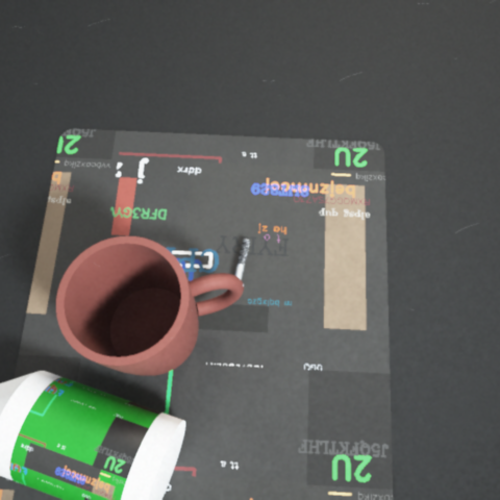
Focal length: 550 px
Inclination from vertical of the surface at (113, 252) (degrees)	0
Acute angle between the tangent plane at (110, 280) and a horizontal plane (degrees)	87
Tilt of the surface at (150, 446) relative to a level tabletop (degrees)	25
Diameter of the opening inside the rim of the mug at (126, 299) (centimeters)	7
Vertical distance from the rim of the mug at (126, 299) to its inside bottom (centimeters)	9
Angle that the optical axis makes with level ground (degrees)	71
